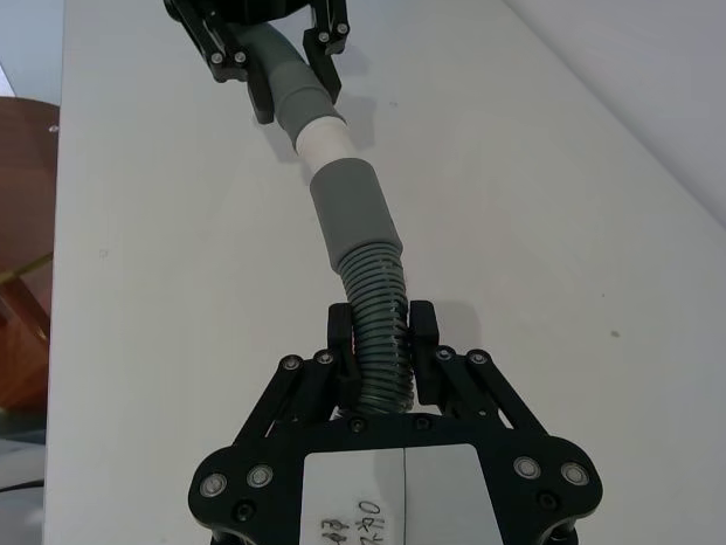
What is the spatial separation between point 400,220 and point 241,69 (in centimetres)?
14.2

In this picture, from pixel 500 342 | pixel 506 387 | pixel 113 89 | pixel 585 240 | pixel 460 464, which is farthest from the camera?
pixel 113 89

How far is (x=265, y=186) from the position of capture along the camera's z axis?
0.32 m

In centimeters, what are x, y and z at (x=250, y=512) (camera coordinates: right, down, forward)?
(-2.4, 5.2, 9.9)

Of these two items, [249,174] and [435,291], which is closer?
[435,291]

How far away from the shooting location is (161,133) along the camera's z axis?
1.147ft

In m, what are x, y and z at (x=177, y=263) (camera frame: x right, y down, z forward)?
(-0.116, -0.005, 0.286)

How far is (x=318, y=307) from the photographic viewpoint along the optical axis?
273mm

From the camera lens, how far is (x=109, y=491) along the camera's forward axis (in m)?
0.21

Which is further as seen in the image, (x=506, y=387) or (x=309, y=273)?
(x=309, y=273)

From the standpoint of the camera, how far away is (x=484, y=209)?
0.32m

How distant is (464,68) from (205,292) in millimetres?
303

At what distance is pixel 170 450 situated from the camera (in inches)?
8.89

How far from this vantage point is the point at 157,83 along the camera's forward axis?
38.2 centimetres

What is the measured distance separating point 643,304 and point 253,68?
261mm

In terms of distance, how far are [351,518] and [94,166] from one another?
327 millimetres

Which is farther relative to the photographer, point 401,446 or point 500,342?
point 500,342

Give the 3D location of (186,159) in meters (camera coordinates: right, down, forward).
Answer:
(-0.129, -0.083, 0.335)

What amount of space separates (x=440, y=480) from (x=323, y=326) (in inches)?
6.67

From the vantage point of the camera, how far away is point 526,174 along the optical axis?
13.36 inches

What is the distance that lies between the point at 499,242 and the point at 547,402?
10.8cm

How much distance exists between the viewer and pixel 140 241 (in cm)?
29.4

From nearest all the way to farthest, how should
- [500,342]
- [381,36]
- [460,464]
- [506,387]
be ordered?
1. [460,464]
2. [506,387]
3. [500,342]
4. [381,36]
